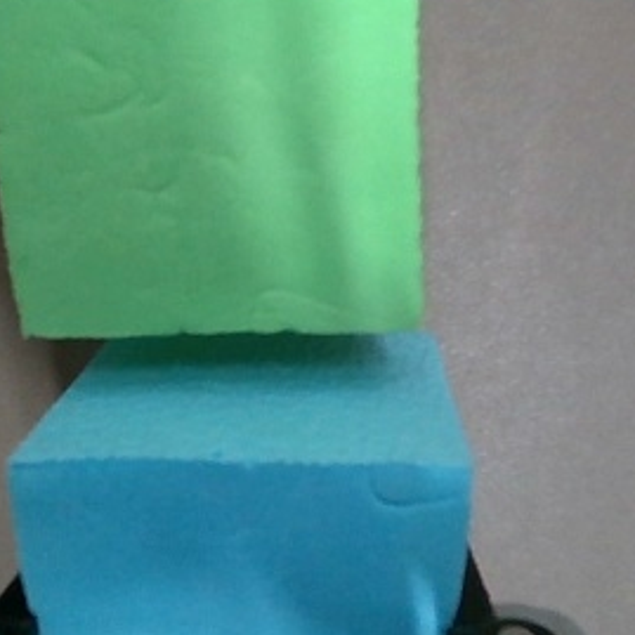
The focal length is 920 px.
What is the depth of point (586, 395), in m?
0.205
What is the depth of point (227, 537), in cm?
11.6
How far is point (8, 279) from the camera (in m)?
0.190
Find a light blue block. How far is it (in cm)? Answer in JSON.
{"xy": [241, 506], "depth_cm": 11.4}
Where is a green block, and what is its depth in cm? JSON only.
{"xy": [199, 64], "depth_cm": 12.0}
